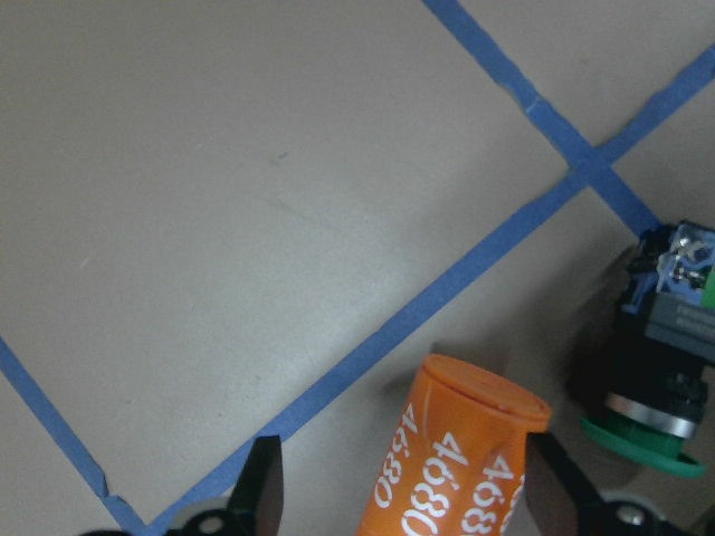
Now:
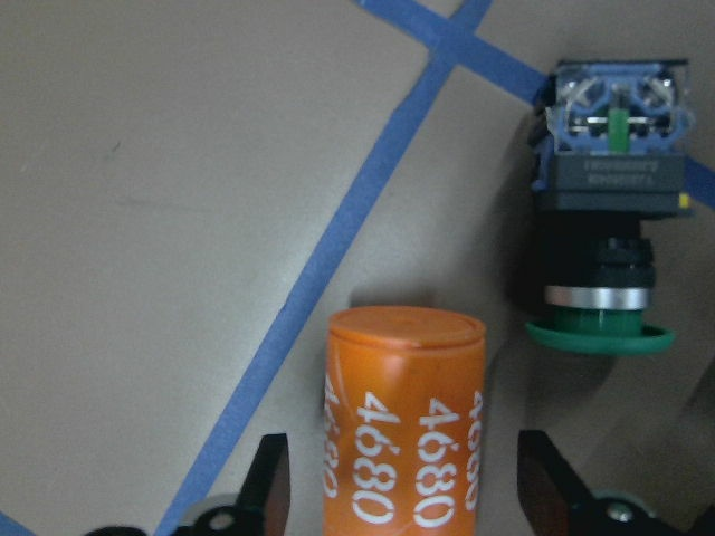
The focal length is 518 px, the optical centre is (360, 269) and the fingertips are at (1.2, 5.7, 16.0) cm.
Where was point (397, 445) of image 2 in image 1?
[458, 484]
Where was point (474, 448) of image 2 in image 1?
[512, 506]
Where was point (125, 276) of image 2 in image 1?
[252, 263]
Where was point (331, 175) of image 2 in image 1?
[453, 239]
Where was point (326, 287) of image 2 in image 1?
[417, 329]
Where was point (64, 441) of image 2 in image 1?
[145, 381]
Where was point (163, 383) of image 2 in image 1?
[251, 362]
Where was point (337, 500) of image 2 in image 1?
[387, 511]
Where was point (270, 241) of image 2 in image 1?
[384, 275]
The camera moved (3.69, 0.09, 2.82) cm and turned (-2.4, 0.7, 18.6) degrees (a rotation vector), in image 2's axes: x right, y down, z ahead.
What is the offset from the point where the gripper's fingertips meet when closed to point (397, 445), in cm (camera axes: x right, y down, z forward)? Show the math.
In image 1: (458, 484)
Lens distortion: small
With the camera's turn undone = (458, 484) rotated by (2.4, -0.7, -18.6) degrees = (509, 418)
Shift in x = 509 − 397 = 112 px
Pixels from centre = 509 − 360 = 149 px
Depth = (focal length × move right − pixels from centre × move ahead) / shift = (518 × 3.69 − 149 × 2.82) / 112 = (1911.42 − 420.18) / 112 = 1491.24 / 112 = 13.3 cm
Right of the camera = (x − centre x) × depth / focal length = (397 − 360) × 13.3 / 518 = 1.0 cm
Down from the camera = (y − centre y) × depth / focal length = (445 − 269) × 13.3 / 518 = 4.5 cm
From the fingertips = (right, down, depth) − fingertips = (1.0, 4.5, 13.3) − (1.2, 5.7, 16.0) = (-0.2, -1.2, -2.7) cm
Between the fingers? maybe
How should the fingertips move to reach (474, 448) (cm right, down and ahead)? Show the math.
In image 1: (512, 506)
Lens distortion: small
With the camera's turn undone = (512, 506) rotated by (2.4, -0.7, -18.6) degrees = (566, 422)
Shift in x = 566 − 474 = 92 px
Pixels from centre = 566 − 360 = 206 px
Depth = (focal length × move right − pixels from centre × move ahead) / shift = (518 × 3.69 − 206 × 2.82) / 92 = (1911.42 − 580.92) / 92 = 1330.5 / 92 = 14.5 cm
Right of the camera = (x − centre x) × depth / focal length = (474 − 360) × 14.5 / 518 = 3.2 cm
Down from the camera = (y − centre y) × depth / focal length = (448 − 269) × 14.5 / 518 = 5.0 cm
From the fingertips = (right, down, depth) − fingertips = (3.2, 5.0, 14.5) − (1.2, 5.7, 16.0) = (2.0, -0.7, -1.5) cm
Between the fingers? yes
